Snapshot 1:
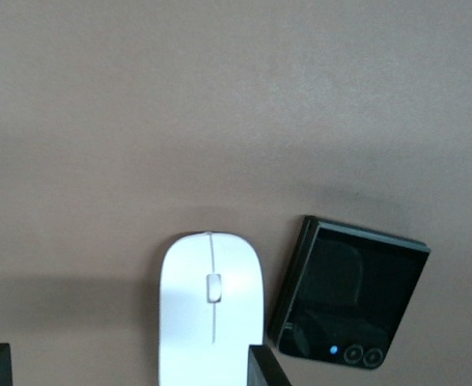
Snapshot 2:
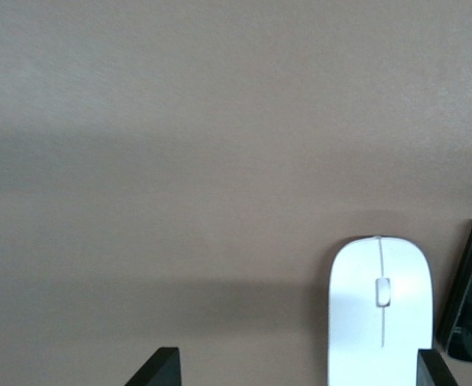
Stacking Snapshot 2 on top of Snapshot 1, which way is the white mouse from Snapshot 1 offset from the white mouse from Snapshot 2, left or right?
left
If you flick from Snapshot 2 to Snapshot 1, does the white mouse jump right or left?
left
